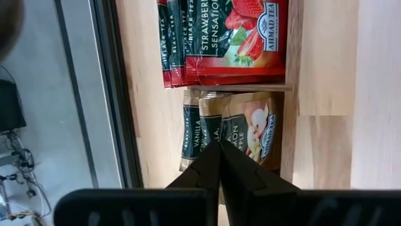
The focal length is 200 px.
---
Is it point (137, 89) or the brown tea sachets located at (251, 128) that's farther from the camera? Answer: point (137, 89)
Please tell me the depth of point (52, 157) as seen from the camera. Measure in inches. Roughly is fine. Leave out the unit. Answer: 78
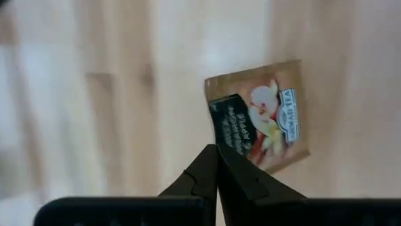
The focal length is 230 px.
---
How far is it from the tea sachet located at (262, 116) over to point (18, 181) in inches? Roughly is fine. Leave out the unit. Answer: 14
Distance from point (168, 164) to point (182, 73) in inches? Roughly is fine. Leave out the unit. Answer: 3
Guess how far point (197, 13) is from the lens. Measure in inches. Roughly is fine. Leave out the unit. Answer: 6
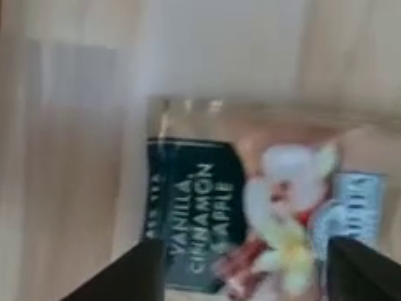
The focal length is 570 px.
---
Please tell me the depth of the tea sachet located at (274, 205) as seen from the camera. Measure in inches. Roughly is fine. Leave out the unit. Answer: 6
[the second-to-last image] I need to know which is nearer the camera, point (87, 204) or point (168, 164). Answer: point (87, 204)
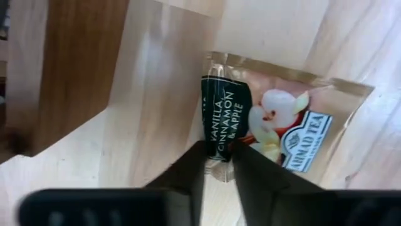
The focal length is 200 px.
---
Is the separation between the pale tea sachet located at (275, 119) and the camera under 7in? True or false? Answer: True.
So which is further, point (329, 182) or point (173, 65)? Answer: point (329, 182)
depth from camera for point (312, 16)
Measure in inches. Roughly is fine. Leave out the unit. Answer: 3
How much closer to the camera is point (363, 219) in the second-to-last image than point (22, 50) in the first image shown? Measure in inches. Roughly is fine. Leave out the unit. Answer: 66
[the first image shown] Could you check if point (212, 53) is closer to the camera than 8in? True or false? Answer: True.
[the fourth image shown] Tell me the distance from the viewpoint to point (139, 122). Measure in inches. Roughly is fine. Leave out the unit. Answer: 4
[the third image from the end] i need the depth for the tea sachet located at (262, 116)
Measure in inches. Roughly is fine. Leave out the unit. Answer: 6
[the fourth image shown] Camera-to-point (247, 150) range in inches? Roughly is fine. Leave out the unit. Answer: 4
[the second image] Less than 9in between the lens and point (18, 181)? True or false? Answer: False.
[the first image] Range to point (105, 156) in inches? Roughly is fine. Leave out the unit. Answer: 65
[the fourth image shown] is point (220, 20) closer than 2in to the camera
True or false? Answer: False.
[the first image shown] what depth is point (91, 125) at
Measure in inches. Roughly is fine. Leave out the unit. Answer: 65
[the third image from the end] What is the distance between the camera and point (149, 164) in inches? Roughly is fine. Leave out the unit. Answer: 8
